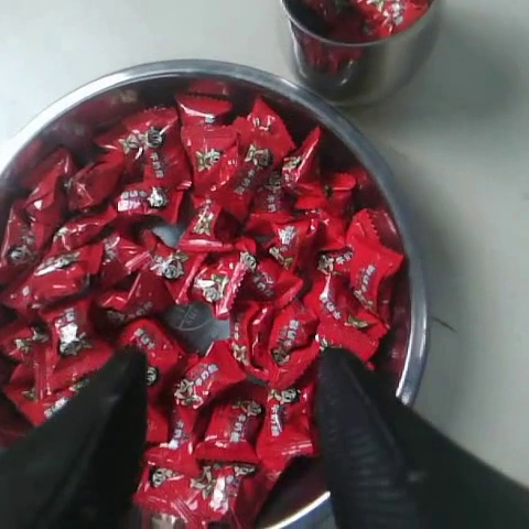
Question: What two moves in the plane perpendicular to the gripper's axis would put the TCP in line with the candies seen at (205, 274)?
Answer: 0.013 m left, then 0.038 m down

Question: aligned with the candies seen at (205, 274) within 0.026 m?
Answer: no

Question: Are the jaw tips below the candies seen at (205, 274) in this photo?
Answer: yes

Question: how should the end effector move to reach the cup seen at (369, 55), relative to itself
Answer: 0.055 m right, then 0.065 m up, then 0.125 m forward

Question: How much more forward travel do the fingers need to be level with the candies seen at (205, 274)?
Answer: about 0.146 m

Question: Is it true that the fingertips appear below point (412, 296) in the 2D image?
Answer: yes

